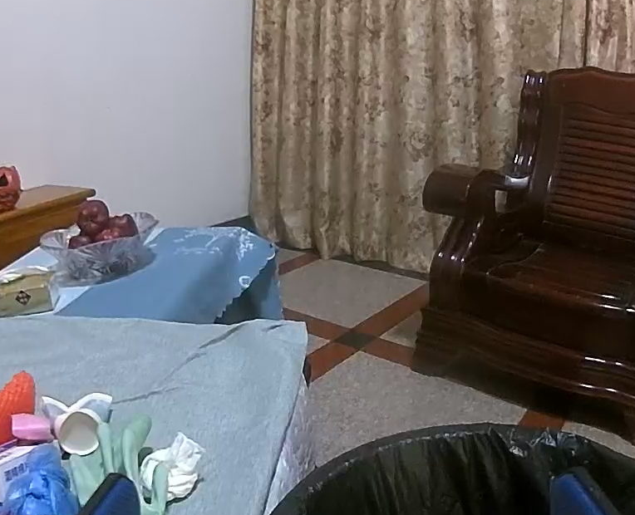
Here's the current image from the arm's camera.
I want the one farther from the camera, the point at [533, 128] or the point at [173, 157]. The point at [173, 157] is further.
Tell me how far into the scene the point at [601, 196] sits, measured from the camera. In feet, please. About 5.3 feet from the camera.
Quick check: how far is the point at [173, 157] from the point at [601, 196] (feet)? I'd say 6.4 feet.
